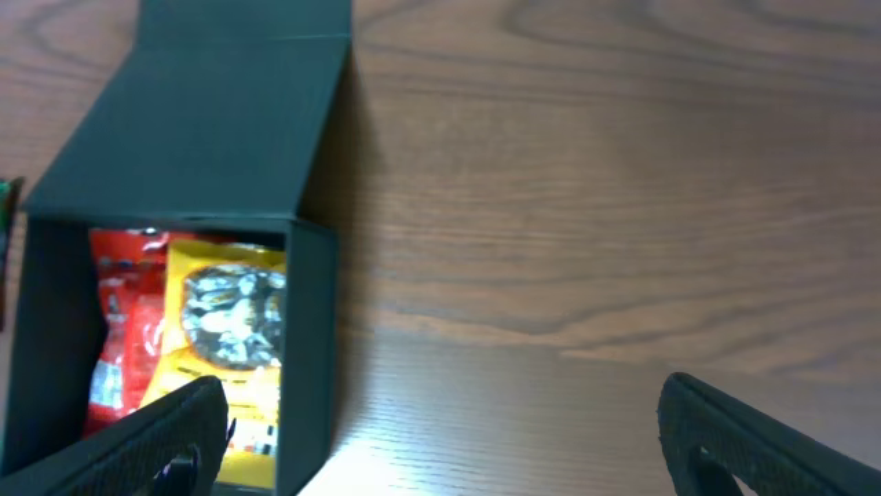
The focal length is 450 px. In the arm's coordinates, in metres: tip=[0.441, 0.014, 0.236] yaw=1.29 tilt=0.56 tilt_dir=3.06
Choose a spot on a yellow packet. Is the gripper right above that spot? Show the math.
Yellow packet: at (225, 287)
Spot straight below the gripper: (477, 331)
Gap right in the picture ≈ -0.173 m
Gap up in the picture ≈ 0.031 m
Picture right, in the arm's axes = (cos(yaw), sin(yaw)) = (cos(1.29), sin(1.29)) = (0.277, 0.961)
Picture up, in the arm's axes = (-sin(yaw), cos(yaw)) = (-0.961, 0.277)
Move = gap right × picture right + gap up × picture up = -0.173 × (0.277, 0.961) + 0.031 × (-0.961, 0.277) = (-0.078, -0.158) m
Target = tip + move = (0.441, 0.014) + (-0.078, -0.158) = (0.363, -0.144) m
Distance to move = √((-0.078)² + (-0.158)²) = 0.176 m
Lined up (within 0.02 m)? 0.176 ≥ 0.02, so no
